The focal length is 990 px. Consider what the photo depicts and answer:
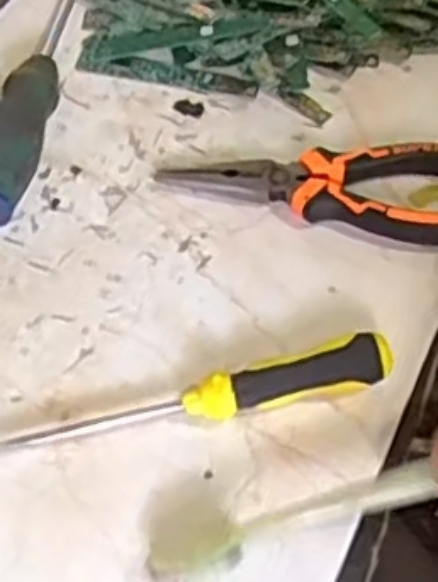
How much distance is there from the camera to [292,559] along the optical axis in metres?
0.39

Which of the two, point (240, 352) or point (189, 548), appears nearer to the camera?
point (189, 548)

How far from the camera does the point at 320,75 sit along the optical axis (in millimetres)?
524

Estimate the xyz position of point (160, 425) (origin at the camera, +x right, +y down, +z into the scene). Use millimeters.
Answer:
(-23, 54, 413)

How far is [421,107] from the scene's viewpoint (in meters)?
0.52

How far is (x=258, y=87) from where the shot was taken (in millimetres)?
517

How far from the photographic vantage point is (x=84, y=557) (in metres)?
0.39

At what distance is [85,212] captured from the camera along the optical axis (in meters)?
0.48

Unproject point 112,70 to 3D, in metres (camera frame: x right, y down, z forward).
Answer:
(-0.057, -0.119, 0.535)

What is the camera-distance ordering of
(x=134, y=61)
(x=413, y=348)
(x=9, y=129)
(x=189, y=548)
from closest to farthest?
(x=189, y=548) < (x=413, y=348) < (x=9, y=129) < (x=134, y=61)

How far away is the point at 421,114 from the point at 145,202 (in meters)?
0.15

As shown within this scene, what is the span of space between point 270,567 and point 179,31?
289 millimetres

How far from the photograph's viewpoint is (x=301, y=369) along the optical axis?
41.1 centimetres

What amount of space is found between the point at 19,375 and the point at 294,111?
19.8 cm

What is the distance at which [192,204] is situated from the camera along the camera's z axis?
48.1cm

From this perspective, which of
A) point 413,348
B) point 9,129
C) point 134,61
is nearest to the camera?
point 413,348

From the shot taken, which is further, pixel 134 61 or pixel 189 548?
pixel 134 61

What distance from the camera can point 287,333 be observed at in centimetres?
43.8

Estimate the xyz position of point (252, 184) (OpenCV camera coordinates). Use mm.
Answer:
(16, -52, 475)

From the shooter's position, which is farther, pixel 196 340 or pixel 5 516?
pixel 196 340

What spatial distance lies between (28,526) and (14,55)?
0.27m

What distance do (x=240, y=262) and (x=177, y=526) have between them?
0.13m

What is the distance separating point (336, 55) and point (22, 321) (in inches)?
8.66
